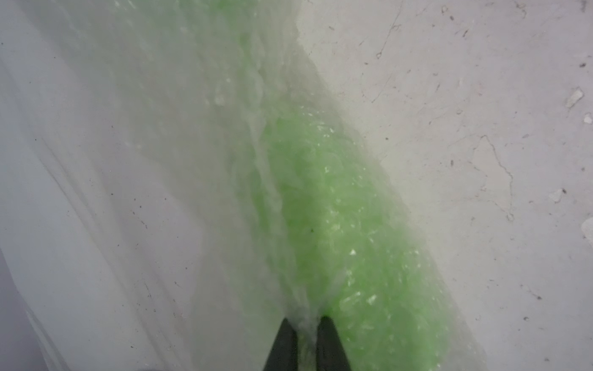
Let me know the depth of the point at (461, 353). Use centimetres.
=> Estimated at 16.1 cm.
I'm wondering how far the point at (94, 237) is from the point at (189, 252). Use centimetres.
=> 12.5 cm
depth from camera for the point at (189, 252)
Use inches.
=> That's 9.9 in.
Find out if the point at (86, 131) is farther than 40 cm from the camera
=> no
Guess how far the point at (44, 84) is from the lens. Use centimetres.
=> Close to 27.1 cm.
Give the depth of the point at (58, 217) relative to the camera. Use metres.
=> It's roughly 0.323 m from the lens.
